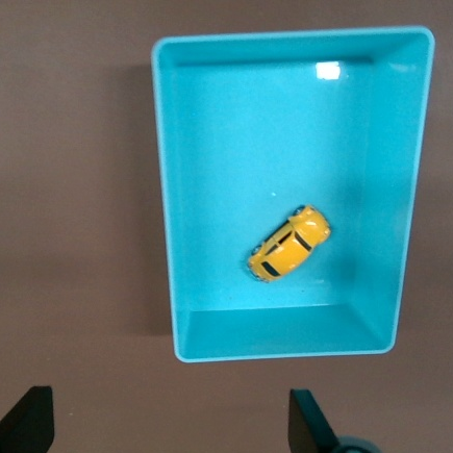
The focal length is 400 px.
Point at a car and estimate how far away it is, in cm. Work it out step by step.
Position in the image: (288, 243)
Opposite edges: (257, 277), (322, 214)
Apparent size = √((322 - 257)² + (277 - 214)²) = 91 px
Physical size ≈ 10.8 cm
Depth = focal length · physical size / apparent size = 400 · 10.8 / 91 = 47.5 cm
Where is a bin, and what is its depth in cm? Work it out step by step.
Position in the image: (168, 199)
Opposite edges: (292, 32), (307, 355)
Apparent size = √((307 - 292)² + (355 - 32)²) = 323 px
Physical size ≈ 32.3 cm
Depth = focal length · physical size / apparent size = 400 · 32.3 / 323 = 40.0 cm
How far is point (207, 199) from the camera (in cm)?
48.7
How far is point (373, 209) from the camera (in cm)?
46.0
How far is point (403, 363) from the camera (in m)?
0.569
